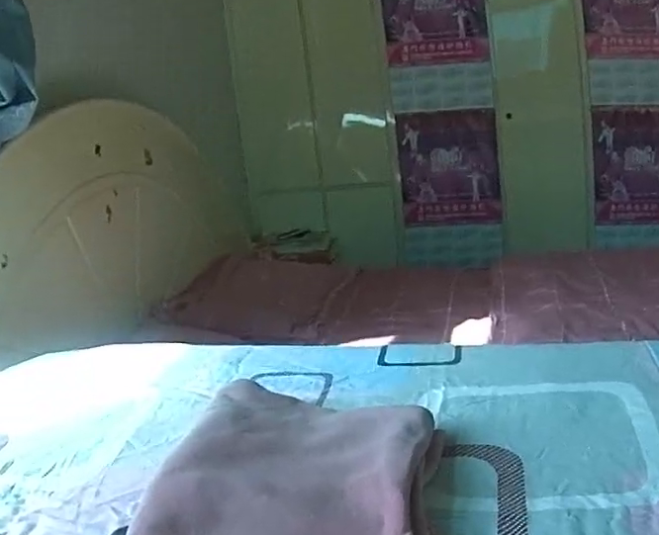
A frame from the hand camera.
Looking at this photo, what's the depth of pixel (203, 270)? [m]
Around 2.351 metres.

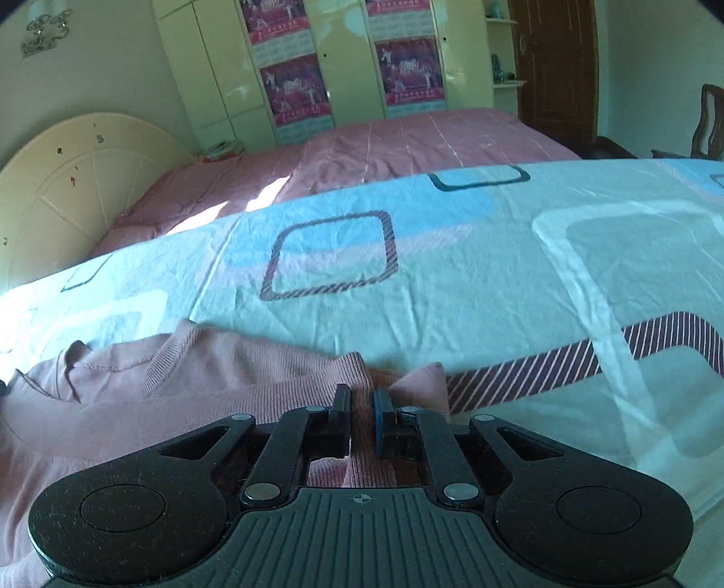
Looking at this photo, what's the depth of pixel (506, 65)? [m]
Around 1.904 metres.

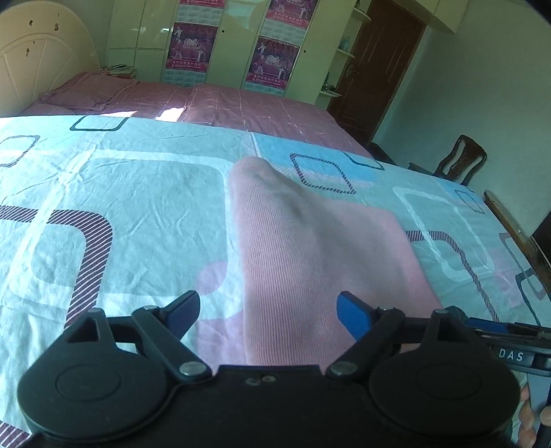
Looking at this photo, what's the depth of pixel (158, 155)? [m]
Around 0.339 metres.

